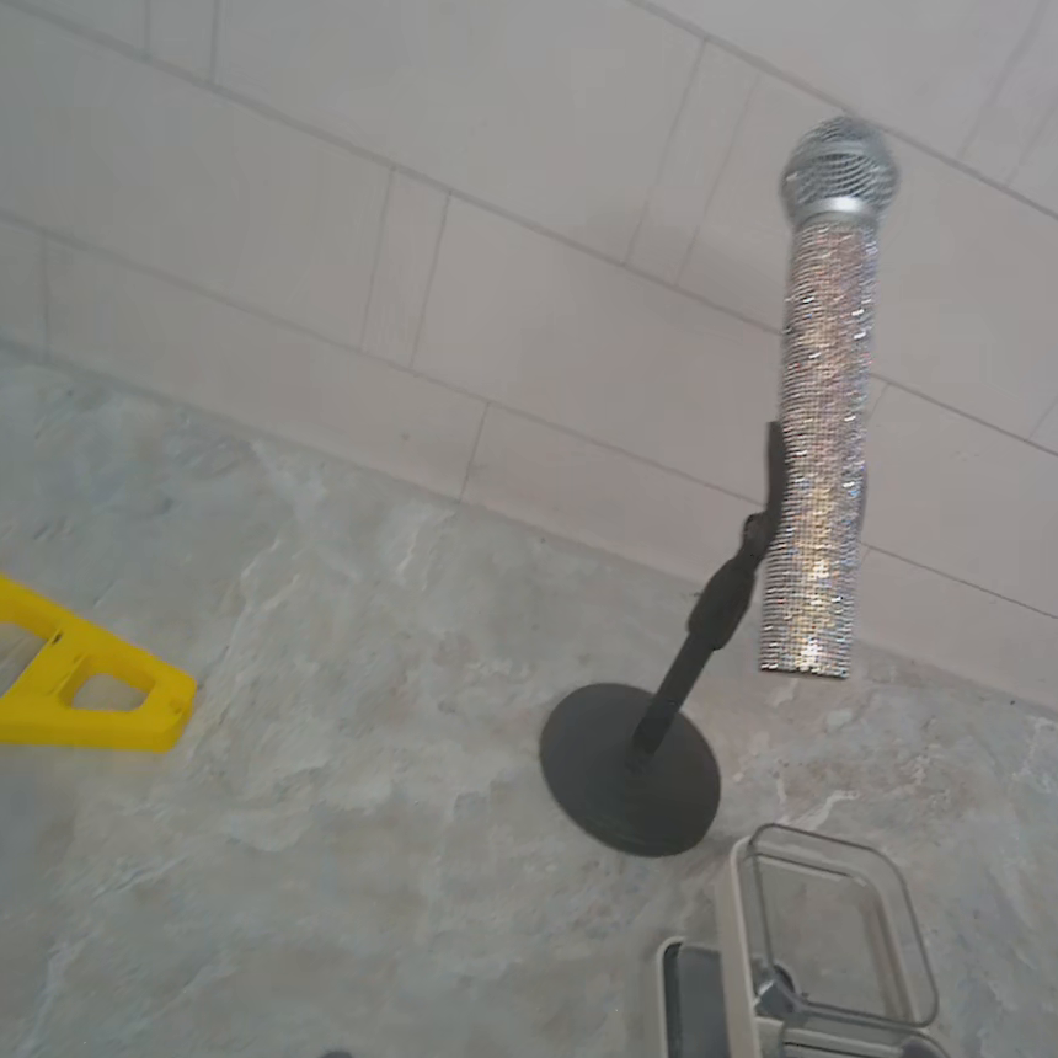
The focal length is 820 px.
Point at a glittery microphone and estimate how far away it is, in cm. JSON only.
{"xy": [840, 177], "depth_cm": 34.6}
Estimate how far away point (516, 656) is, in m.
0.52
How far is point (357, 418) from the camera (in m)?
0.61
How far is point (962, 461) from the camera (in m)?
0.63
